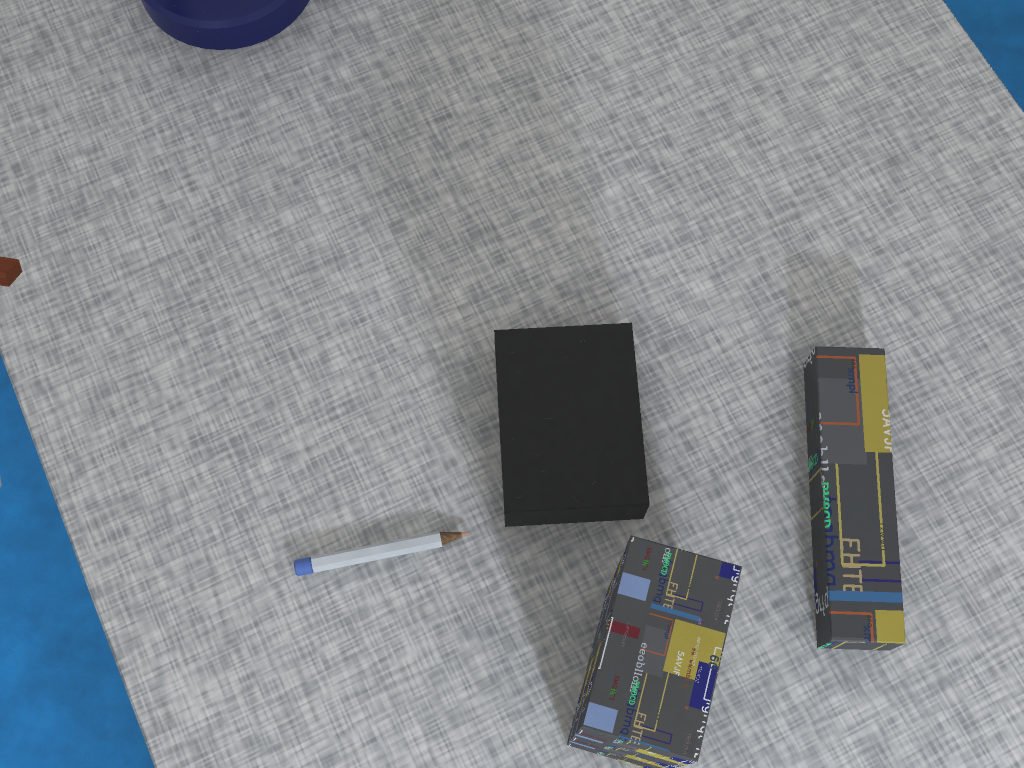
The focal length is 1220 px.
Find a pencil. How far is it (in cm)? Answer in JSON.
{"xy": [374, 552], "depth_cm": 80.2}
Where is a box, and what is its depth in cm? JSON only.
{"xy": [655, 656], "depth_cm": 61.9}
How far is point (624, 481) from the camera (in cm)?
78.5
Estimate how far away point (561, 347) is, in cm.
81.6
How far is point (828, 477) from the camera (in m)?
0.790
